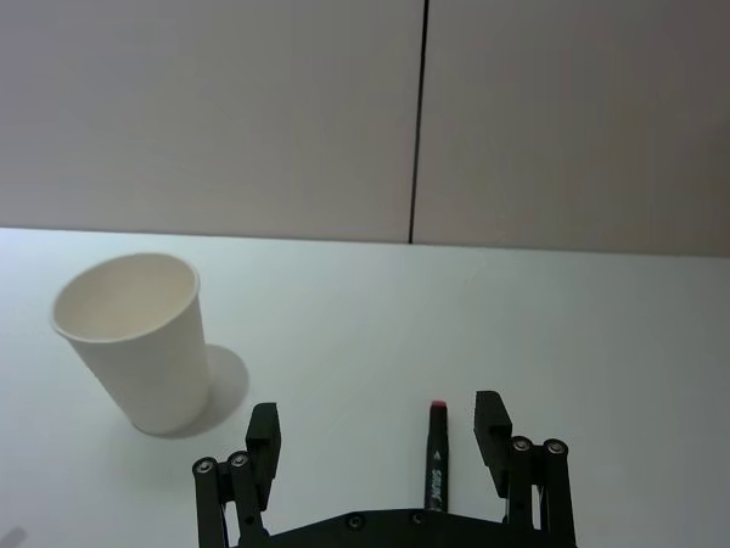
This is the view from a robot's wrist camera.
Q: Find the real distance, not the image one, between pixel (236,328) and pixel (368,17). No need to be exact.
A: About 30 cm.
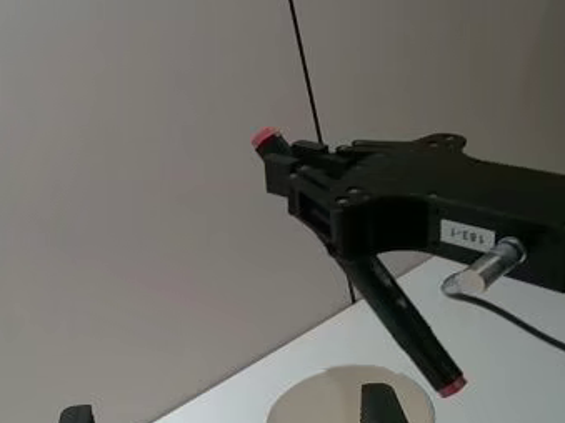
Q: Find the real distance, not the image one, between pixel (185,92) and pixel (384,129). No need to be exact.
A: About 20 cm.
